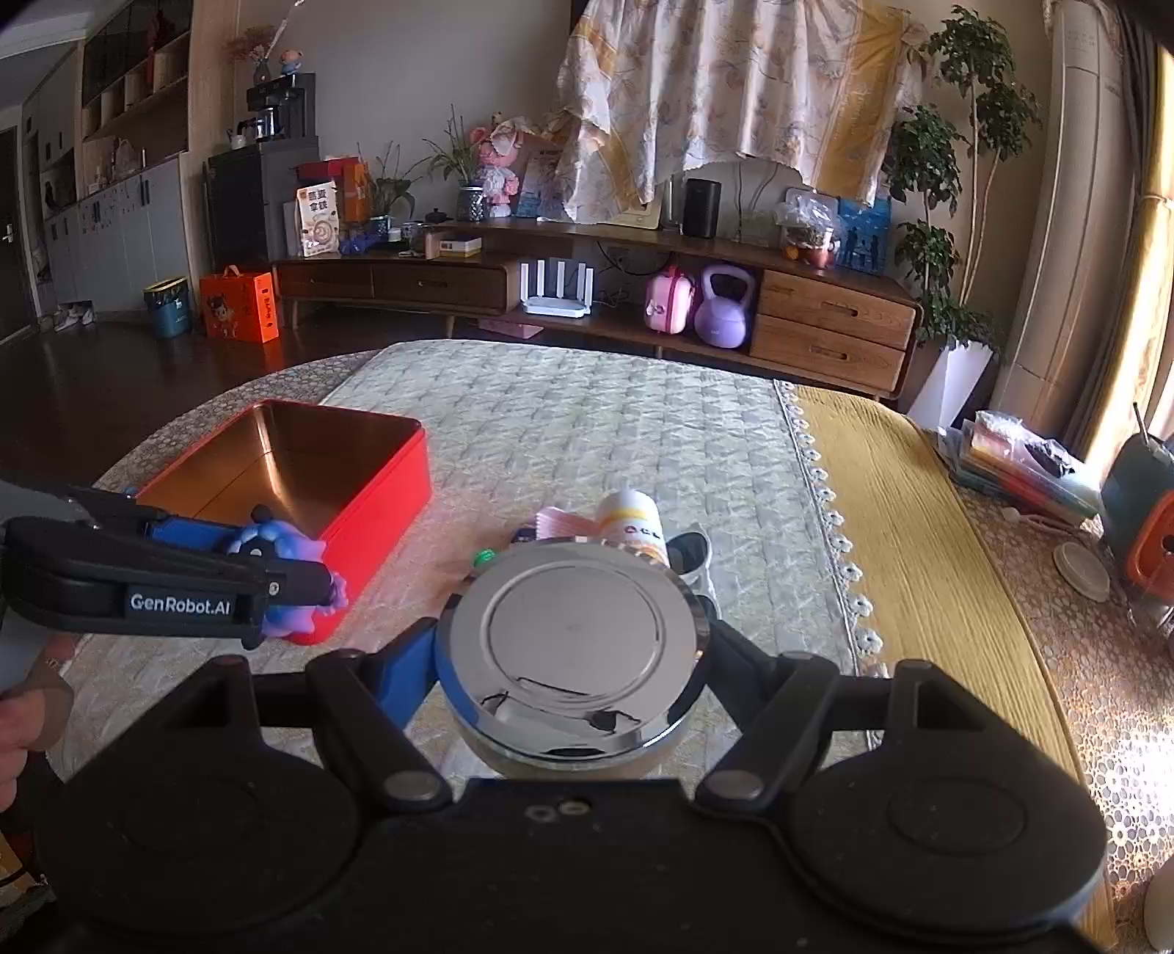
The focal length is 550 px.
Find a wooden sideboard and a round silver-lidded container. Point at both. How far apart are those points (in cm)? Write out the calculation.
Wooden sideboard: pixel (829, 326), depth: about 148.3 cm
Round silver-lidded container: pixel (569, 647), depth: about 10.8 cm
Offset in the image plane: about 95.6 cm
Depth offset = 148.3 - 10.8 = 137.5 cm
Total distance = sqrt(offset in the image plane^2 + depth offset^2) = sqrt(95.6^2 + 137.5^2) = 167.5 cm
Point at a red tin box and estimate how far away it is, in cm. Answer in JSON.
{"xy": [344, 475], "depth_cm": 43.5}
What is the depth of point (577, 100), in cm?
144.5
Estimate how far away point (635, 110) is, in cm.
147.4
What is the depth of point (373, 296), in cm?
193.2
